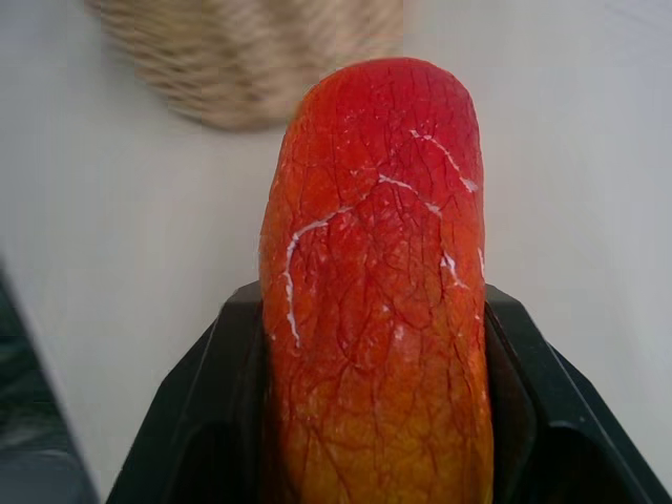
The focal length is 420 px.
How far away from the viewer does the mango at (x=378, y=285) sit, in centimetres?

I'd say 6.1 cm.

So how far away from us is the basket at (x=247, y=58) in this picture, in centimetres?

The camera is 17.9 cm from the basket at (x=247, y=58).

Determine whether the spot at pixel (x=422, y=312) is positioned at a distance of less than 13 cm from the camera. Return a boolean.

true

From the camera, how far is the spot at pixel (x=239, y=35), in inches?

I'd say 6.7 in.

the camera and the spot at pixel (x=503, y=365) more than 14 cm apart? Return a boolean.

false

